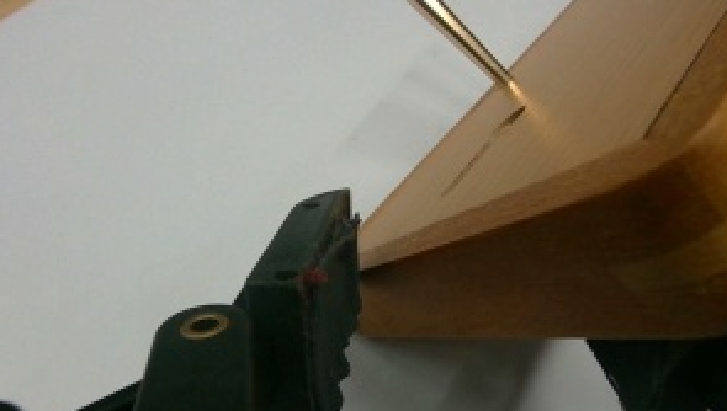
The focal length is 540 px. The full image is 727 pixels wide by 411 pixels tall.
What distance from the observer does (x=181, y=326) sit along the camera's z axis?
0.075m

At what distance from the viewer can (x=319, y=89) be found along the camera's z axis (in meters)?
0.222

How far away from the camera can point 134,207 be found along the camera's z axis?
7.84 inches

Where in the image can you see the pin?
(459, 35)

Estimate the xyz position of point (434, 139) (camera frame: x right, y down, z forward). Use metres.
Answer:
(0.026, -0.024, 0.192)

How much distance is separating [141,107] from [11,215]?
6.4cm

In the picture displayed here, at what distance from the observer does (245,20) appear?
0.874ft

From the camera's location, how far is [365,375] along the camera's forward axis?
14.3 centimetres

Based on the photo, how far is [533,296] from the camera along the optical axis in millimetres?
67

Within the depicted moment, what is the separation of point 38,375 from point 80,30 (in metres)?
0.194

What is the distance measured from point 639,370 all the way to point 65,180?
21.1 centimetres

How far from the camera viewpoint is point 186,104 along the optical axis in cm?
23.3

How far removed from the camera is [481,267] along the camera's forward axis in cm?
7.0

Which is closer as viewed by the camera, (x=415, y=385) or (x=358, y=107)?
(x=415, y=385)

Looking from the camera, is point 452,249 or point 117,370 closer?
point 452,249

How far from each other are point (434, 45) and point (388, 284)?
157mm

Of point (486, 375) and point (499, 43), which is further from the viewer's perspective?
point (499, 43)

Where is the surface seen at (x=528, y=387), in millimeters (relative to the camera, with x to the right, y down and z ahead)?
(42, 46, 131)
